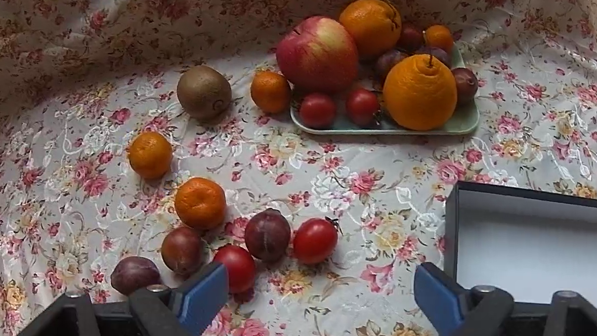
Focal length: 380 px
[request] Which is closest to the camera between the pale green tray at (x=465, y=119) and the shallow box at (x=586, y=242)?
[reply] the shallow box
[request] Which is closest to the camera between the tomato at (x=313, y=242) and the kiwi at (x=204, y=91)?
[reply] the tomato
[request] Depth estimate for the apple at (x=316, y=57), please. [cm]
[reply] 32.0 cm
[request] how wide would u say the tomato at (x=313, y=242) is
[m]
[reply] 0.033 m
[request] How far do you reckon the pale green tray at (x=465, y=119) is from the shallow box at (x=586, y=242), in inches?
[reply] 6.8 in
